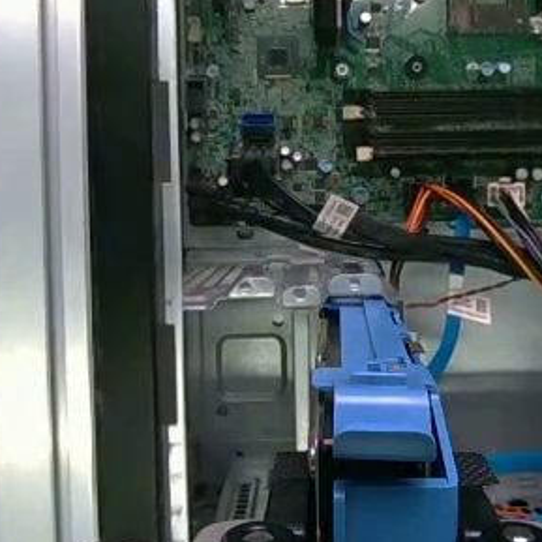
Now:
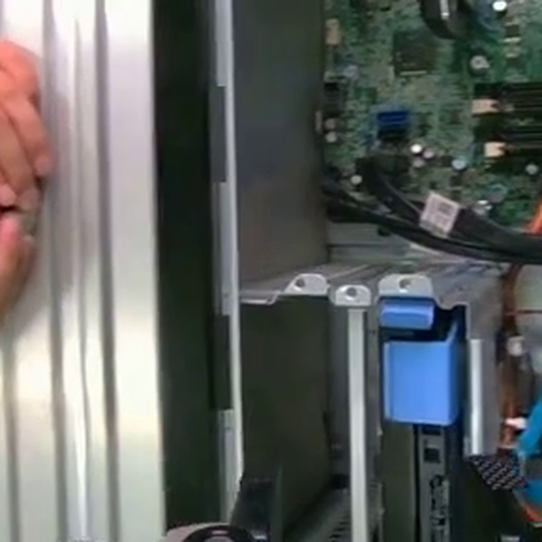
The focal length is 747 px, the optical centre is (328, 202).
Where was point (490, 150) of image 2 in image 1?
[361, 155]
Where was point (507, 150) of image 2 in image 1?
[375, 155]
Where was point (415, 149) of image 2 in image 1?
[284, 151]
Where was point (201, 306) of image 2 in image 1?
[146, 315]
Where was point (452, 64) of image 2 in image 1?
[316, 70]
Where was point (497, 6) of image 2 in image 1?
[363, 18]
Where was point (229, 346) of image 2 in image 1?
[173, 357]
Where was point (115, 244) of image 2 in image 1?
out of view
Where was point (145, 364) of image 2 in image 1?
out of view
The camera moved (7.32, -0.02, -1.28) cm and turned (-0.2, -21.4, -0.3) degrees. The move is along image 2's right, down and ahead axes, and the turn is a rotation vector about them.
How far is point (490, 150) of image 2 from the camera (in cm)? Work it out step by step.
Same point in image 1: (361, 155)
Lens distortion: small
Without the rotation = (361, 155) rotated by (0.2, 21.4, 0.3) degrees = (660, 149)
Shift in x = 660 − 490 = 170 px
Pixels from centre = 660 − 328 = 332 px
Depth = (focal length × move right − pixels from centre × move ahead) ÷ shift = (747 × 7.32 − 332 × (-1.28)) ÷ 170 = (5468.04 − (-424.96)) ÷ 170 = 5893 ÷ 170 = 34.7 cm
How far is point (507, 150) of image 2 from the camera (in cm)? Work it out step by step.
Same point in image 1: (375, 155)
Lens distortion: small
Without the rotation = (375, 155) rotated by (0.2, 21.4, 0.3) degrees = (677, 149)
Shift in x = 677 − 507 = 170 px
Pixels from centre = 677 − 328 = 349 px
Depth = (focal length × move right − pixels from centre × move ahead) ÷ shift = (747 × 7.32 − 349 × (-1.28)) ÷ 170 = (5468.04 − (-446.72)) ÷ 170 = 5914.76 ÷ 170 = 34.8 cm
